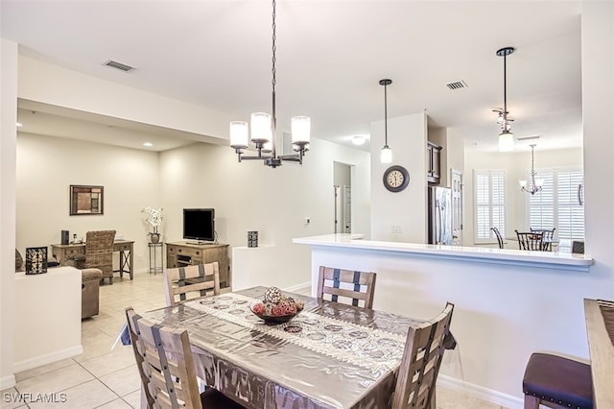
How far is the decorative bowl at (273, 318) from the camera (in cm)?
185.8
